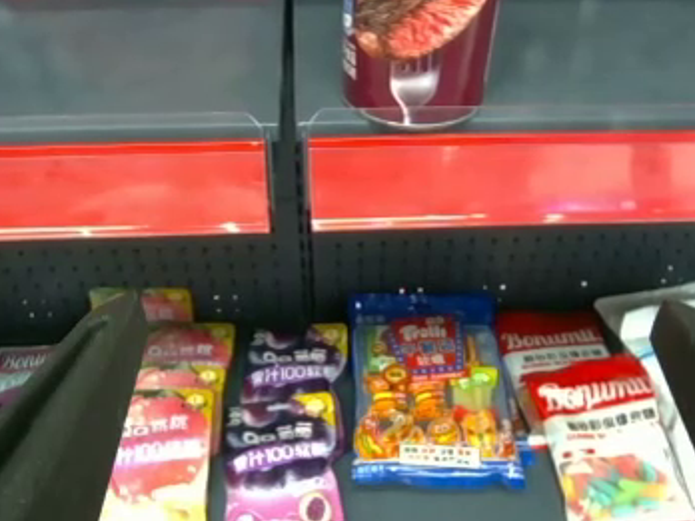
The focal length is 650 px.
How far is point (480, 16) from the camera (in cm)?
23.9
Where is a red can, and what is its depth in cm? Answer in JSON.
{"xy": [420, 20], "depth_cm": 24.3}
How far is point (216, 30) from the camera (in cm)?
33.9
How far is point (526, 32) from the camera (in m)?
0.335
